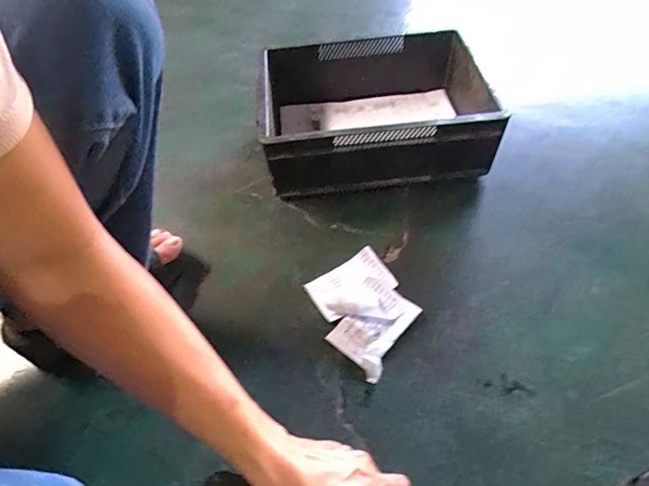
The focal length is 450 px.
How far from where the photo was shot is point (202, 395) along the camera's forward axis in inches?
12.00

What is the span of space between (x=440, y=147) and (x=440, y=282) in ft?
0.633

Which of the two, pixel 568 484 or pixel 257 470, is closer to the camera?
pixel 257 470

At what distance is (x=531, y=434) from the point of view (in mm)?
461

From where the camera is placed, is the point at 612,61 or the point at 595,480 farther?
the point at 612,61

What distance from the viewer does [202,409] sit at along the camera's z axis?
1.007 feet

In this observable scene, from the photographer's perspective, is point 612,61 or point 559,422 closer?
point 559,422

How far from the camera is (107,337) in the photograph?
0.970 ft

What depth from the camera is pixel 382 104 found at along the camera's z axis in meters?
0.771

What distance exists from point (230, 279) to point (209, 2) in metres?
0.943

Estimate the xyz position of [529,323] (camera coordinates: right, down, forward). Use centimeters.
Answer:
(24.3, 9.6, 53.1)

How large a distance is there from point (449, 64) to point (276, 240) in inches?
15.30

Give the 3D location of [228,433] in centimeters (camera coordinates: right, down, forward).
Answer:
(-6.6, 13.2, 30.8)

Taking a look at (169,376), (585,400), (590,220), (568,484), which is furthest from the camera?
(590,220)

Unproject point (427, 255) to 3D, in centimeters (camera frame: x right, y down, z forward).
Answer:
(14.1, 1.7, 60.7)

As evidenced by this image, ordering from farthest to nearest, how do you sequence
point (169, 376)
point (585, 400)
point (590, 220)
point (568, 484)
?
point (590, 220) > point (585, 400) > point (568, 484) > point (169, 376)

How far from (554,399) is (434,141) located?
13.78 inches

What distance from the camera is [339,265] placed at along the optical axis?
0.591 meters

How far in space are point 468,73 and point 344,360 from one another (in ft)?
1.539

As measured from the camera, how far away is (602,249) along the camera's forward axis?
23.40 inches

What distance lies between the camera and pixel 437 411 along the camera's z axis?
48.2 centimetres

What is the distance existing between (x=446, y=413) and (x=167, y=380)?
1.015 feet

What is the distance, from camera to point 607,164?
67.2 centimetres
